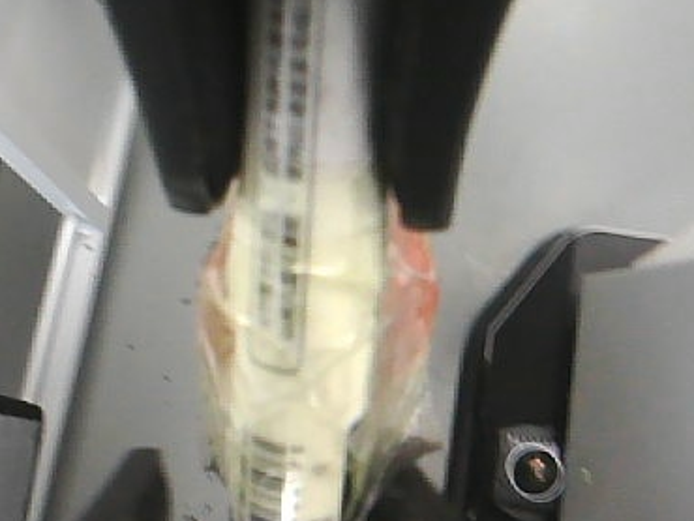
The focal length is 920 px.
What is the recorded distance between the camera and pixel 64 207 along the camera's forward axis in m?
0.608

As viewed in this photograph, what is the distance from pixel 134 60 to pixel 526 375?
2.773 ft

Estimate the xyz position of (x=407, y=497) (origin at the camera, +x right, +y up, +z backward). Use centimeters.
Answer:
(0.6, -2.6, -10.1)

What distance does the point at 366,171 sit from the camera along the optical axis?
83 mm

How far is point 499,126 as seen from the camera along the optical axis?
1.090 meters

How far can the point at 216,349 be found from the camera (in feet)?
0.297

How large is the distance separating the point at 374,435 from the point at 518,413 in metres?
0.806

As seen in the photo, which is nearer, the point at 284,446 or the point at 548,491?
the point at 284,446

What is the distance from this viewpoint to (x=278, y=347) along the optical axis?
0.089m

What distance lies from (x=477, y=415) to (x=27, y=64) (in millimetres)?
565

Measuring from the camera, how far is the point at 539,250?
0.995 metres

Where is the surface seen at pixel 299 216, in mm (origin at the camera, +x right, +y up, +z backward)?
(-4, 4, -84)

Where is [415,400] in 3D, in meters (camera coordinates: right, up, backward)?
(0.008, -0.016, -0.108)

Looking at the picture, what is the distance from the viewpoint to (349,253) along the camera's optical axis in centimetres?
8.6

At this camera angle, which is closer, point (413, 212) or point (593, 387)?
point (413, 212)

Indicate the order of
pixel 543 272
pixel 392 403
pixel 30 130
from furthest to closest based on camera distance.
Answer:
1. pixel 543 272
2. pixel 30 130
3. pixel 392 403

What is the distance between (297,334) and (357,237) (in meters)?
0.011

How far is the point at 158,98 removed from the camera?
8.0 centimetres

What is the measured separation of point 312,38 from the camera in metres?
0.077

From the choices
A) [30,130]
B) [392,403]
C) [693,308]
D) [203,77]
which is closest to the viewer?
[203,77]

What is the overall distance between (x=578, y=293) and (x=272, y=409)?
2.727 feet

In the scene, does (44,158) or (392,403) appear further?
(44,158)
